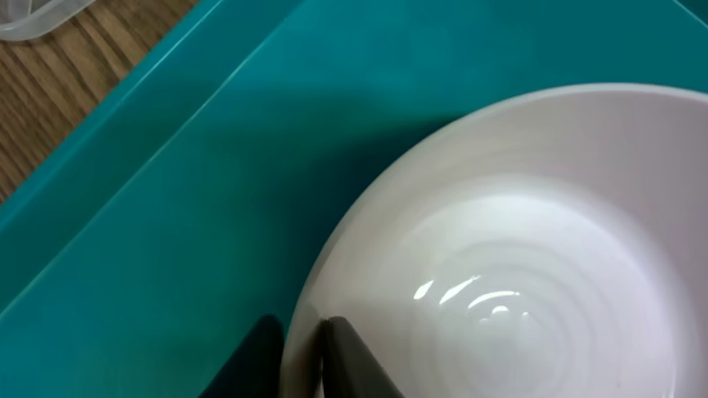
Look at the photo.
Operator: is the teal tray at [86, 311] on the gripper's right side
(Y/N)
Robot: N
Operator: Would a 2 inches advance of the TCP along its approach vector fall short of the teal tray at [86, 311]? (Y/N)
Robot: N
